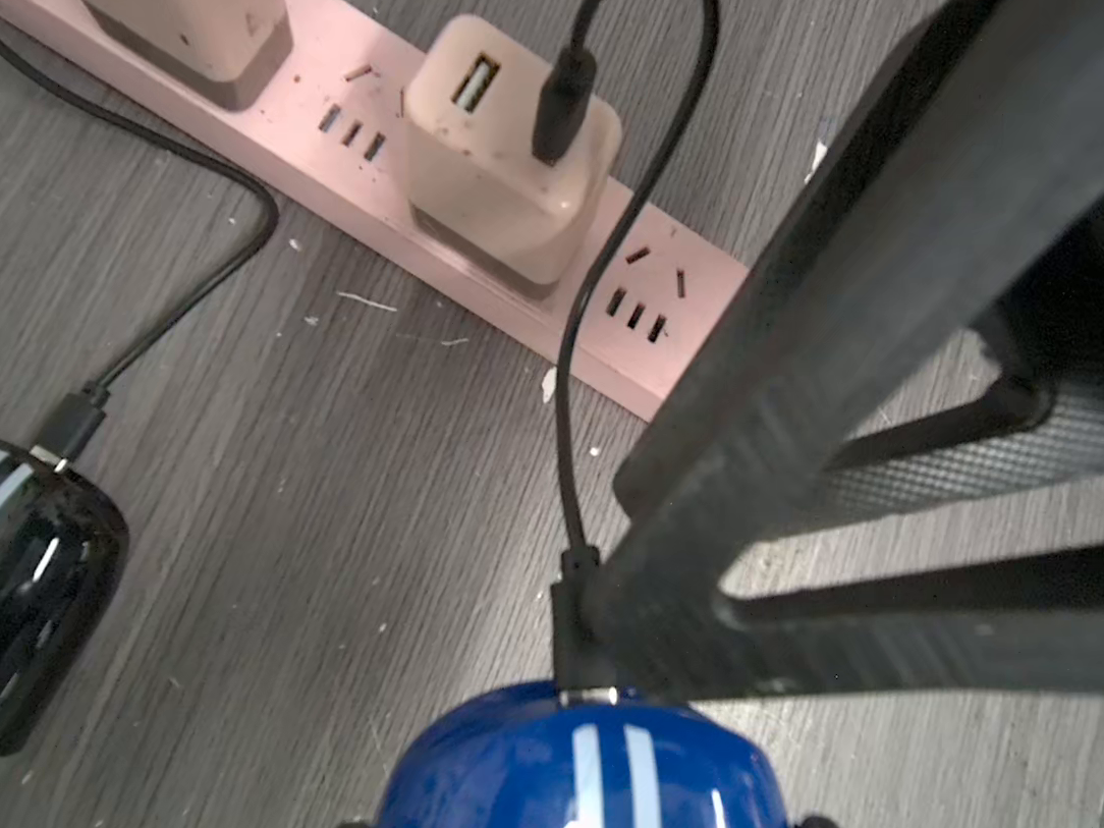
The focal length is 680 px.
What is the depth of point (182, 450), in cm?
18.1
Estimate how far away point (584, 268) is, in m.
0.180
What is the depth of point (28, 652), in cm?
14.5
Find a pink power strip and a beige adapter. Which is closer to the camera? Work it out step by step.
Pink power strip: pixel (668, 287), depth ≈ 18.5 cm
Beige adapter: pixel (505, 207), depth ≈ 14.7 cm
Compare the depths: 14.7 < 18.5
Answer: beige adapter
